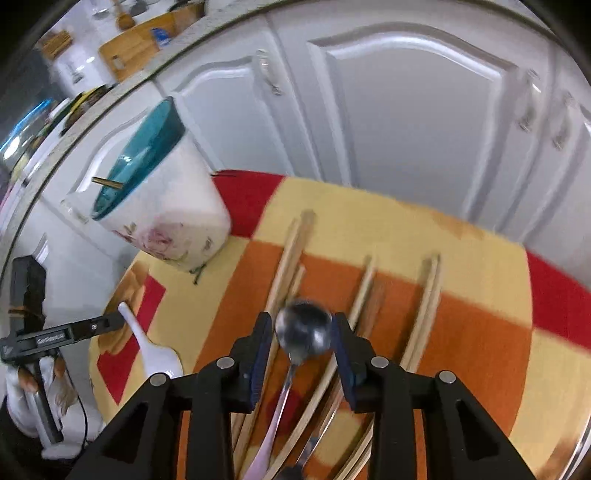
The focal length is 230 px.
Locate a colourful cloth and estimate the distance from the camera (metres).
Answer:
(458,306), 0.130 metres

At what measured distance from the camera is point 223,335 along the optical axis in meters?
0.173

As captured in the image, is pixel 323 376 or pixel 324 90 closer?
pixel 323 376

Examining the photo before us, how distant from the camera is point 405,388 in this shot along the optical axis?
6.3 cm

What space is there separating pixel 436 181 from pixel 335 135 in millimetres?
222

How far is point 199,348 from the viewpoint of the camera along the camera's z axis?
6.81 inches

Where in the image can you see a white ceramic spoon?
[155, 350]

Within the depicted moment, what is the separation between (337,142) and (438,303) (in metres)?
0.399

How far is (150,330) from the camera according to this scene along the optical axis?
0.198 metres

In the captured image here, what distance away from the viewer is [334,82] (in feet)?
0.966

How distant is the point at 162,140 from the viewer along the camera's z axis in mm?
123

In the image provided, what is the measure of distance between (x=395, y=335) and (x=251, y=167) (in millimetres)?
648

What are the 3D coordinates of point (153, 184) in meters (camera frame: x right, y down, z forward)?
(-0.101, -0.054, 0.129)

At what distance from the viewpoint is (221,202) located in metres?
0.218

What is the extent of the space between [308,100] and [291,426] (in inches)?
18.83

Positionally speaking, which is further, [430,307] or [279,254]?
[279,254]

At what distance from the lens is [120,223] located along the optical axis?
13.2cm

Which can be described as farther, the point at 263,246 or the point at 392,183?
the point at 392,183

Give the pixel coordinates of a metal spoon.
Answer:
(303, 326)

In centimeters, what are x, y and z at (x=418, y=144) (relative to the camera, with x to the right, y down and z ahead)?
(21.3, -20.8, 32.4)
